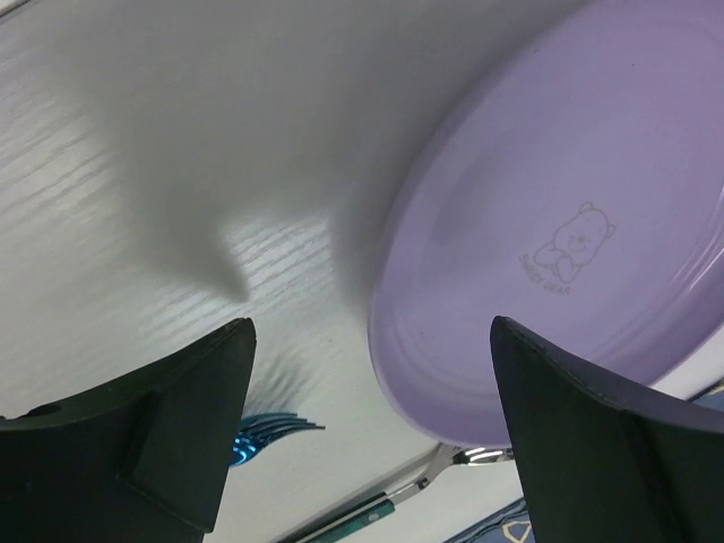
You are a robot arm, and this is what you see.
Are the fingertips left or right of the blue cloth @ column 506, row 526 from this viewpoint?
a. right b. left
b. left
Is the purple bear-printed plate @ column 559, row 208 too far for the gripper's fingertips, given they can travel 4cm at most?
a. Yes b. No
a. Yes
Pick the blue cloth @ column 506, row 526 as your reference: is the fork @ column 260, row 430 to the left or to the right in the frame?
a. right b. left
b. left
